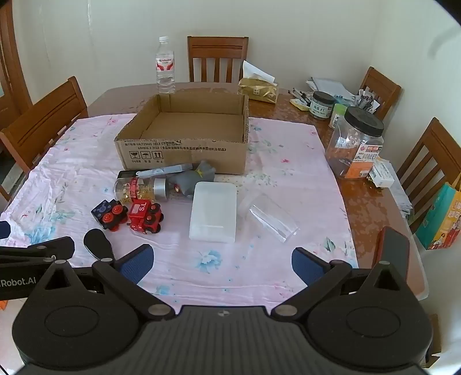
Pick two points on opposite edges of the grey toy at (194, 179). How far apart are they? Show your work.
Physical span ≈ 7.5 cm
Endpoints: (174, 188), (215, 171)
Apparent span = √((215 − 174)² + (188 − 171)²) = 44 px
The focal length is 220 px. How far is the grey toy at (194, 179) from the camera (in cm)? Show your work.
Distance = focal length × physical span / apparent span = 220 × 7.5 / 44 = 37.5 cm
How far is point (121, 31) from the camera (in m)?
1.009
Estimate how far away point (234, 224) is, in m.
0.294
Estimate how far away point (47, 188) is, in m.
0.370
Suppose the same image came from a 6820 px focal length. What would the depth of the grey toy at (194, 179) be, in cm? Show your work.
Distance = focal length × physical span / apparent span = 6820 × 7.5 / 44 = 1162.5 cm
